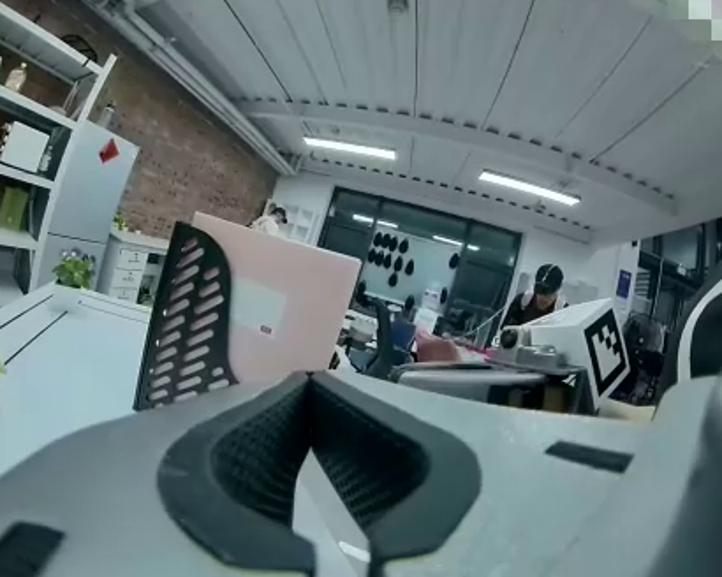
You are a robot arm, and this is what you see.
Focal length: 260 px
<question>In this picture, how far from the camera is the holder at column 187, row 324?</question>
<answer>The holder at column 187, row 324 lies at roughly 12.5 in from the camera.</answer>
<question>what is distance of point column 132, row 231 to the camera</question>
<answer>In camera coordinates, point column 132, row 231 has a depth of 90.8 in.</answer>
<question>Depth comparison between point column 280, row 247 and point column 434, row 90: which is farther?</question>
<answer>Looking at point column 280, row 247 and point column 434, row 90, the one further back is point column 434, row 90.</answer>
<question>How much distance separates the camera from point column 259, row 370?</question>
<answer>Along the camera's viewing axis, point column 259, row 370 is 12.9 in out.</answer>
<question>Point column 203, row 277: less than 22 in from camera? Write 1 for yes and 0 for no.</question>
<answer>1</answer>
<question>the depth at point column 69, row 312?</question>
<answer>Point column 69, row 312 lies at roughly 16.9 in from the camera.</answer>
